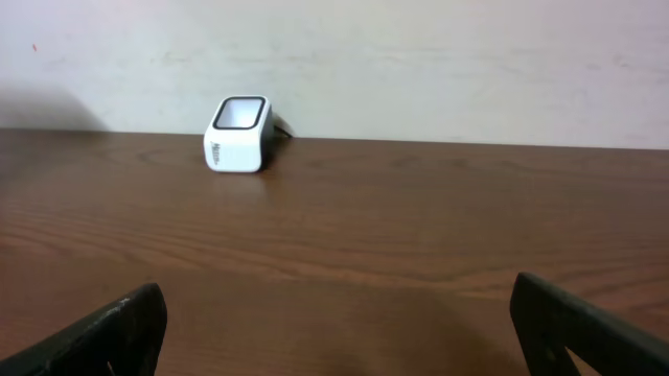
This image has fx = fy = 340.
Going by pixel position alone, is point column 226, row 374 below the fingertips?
Yes.

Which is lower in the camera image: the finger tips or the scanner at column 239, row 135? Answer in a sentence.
In the camera image, the finger tips appear lower than the scanner at column 239, row 135.

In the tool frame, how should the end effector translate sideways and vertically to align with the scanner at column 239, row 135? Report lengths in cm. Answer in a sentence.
Move the gripper 13.5 centimetres to the left and 6.5 centimetres down.

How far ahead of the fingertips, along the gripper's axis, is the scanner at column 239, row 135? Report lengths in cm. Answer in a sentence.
Measured along the approach axis, the fingertips are short of the scanner at column 239, row 135 by 40.5 centimetres.

